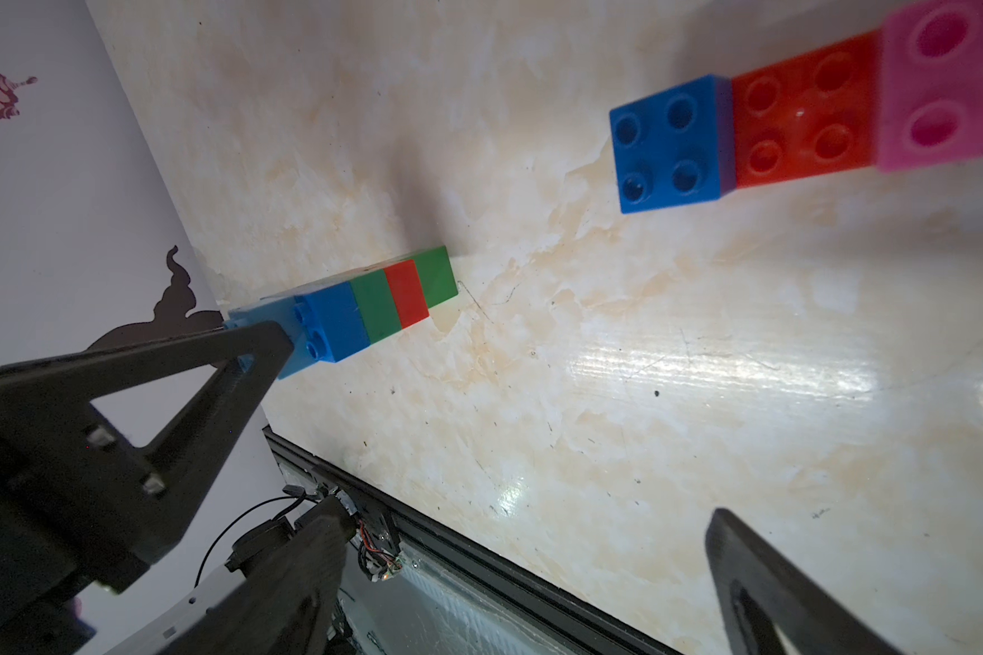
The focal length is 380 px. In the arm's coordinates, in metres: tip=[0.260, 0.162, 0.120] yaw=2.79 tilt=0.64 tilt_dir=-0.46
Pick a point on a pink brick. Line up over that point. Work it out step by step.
Pink brick: pixel (940, 45)
Going straight down, the gripper lands at: (670, 358)
Offset right in the image ≈ 0.054 m
Offset up in the image ≈ 0.104 m
Image right, in the arm's axes = (cos(yaw), sin(yaw)) = (cos(2.79), sin(2.79)) = (-0.939, 0.344)
Image up, in the arm's axes = (-sin(yaw), cos(yaw)) = (-0.344, -0.939)
Move = offset right × image right + offset up × image up = 0.054 × (-0.939, 0.344) + 0.104 × (-0.344, -0.939) = (-0.086, -0.079) m
Goal = tip + move = (0.260, 0.162) + (-0.086, -0.079) = (0.174, 0.083) m
Distance to move = √((-0.086)² + (-0.079)²) = 0.117 m
Lined up before moving (within 0.02 m)? 0.117 ≥ 0.02, so no
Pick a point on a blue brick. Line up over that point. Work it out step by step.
Blue brick: pixel (672, 131)
Going straight down, the gripper lands at: (670, 358)
Offset right in the image ≈ 0.003 m
Offset up in the image ≈ 0.090 m
Image right, in the arm's axes = (cos(yaw), sin(yaw)) = (cos(2.79), sin(2.79)) = (-0.939, 0.344)
Image up, in the arm's axes = (-sin(yaw), cos(yaw)) = (-0.344, -0.939)
Move = offset right × image right + offset up × image up = 0.003 × (-0.939, 0.344) + 0.090 × (-0.344, -0.939) = (-0.034, -0.083) m
Goal = tip + move = (0.260, 0.162) + (-0.034, -0.083) = (0.226, 0.079) m
Distance to move = √((-0.034)² + (-0.083)²) = 0.090 m
Lined up before moving (within 0.02 m)? 0.090 ≥ 0.02, so no
